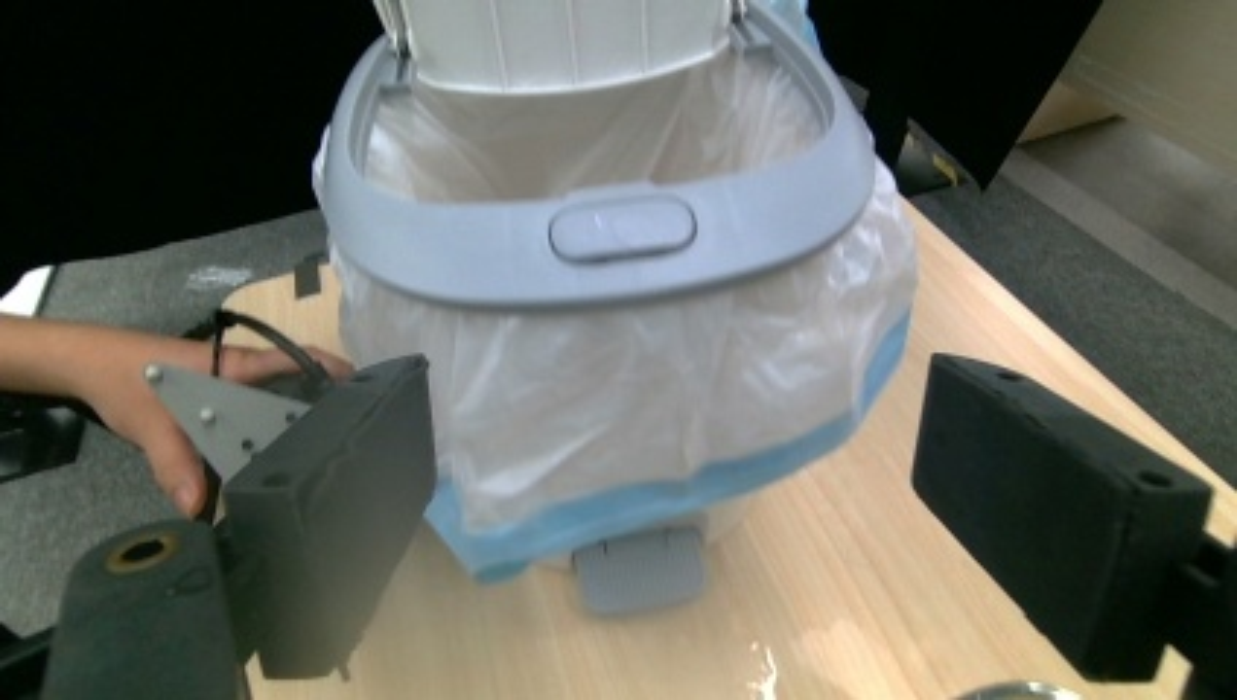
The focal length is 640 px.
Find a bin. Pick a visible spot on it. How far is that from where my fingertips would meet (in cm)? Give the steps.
Where the fingertips would meet: pixel (667, 397), depth ~ 11.2 cm
Bin: pixel (614, 363), depth ~ 18.7 cm
Ahead = object depth - fingertip depth = 18.7 - 11.2 = 7.5 cm
Right of the fingertips ~ -1.0 cm
Down from the fingertips ~ -0.5 cm
Straight-line distance = sqrt(ahead**2 + right**2 + down**2) = sqrt(7.5**2 + (-1.0)**2 + (-0.5)**2) = 7.6 cm
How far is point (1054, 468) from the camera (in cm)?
6.6
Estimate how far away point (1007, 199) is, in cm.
162.7
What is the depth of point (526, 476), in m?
0.209
